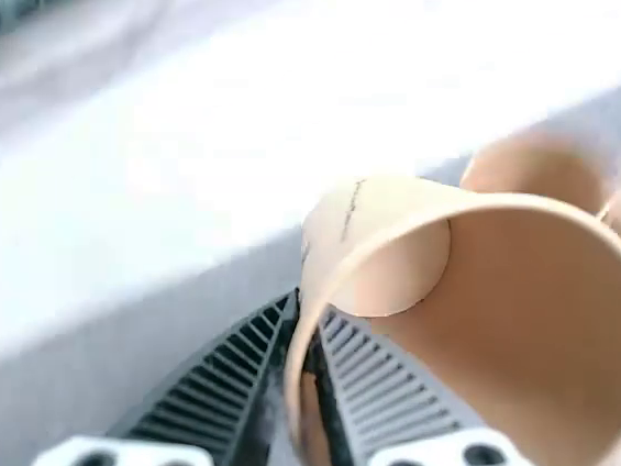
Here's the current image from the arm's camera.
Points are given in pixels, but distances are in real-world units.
Pixel x=514, y=123 lies at a distance from pixel x=569, y=40 of about 8.9cm.
Looking through the camera, pixel x=213, y=79 is about 40.3cm away.
In the real scene, pixel x=410, y=165 and pixel x=200, y=2 are separated by 26.0cm, point to point.
